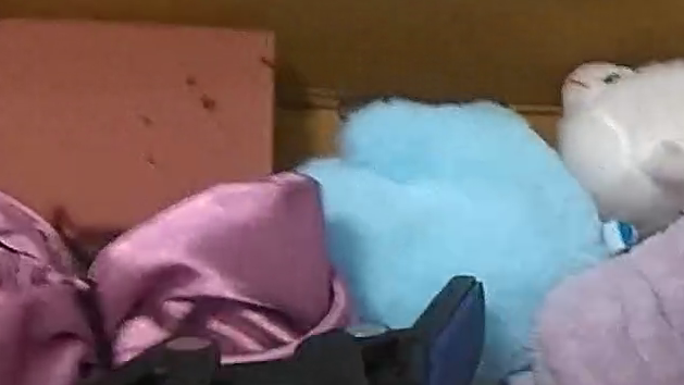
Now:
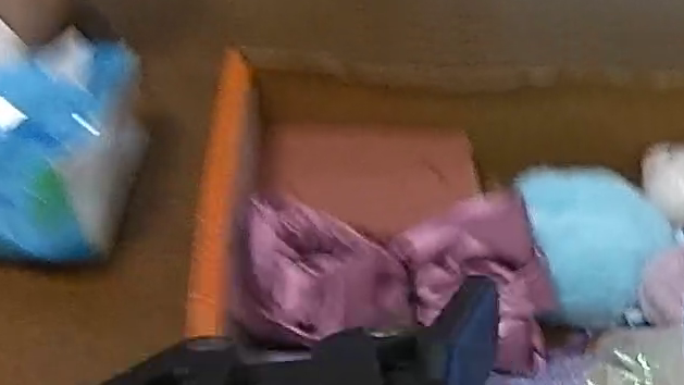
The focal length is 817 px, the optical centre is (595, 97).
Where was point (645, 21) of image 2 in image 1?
out of view
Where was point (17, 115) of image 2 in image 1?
out of view
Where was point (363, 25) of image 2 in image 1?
out of view
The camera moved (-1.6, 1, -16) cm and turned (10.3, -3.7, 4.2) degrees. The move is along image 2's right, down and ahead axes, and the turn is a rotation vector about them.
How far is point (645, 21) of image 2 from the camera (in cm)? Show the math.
Match in image 1: out of view, so can't triangulate
Depth ≈ 61.3 cm
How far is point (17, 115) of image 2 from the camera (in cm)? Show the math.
Match in image 1: out of view, so can't triangulate
Depth ≈ 27.4 cm
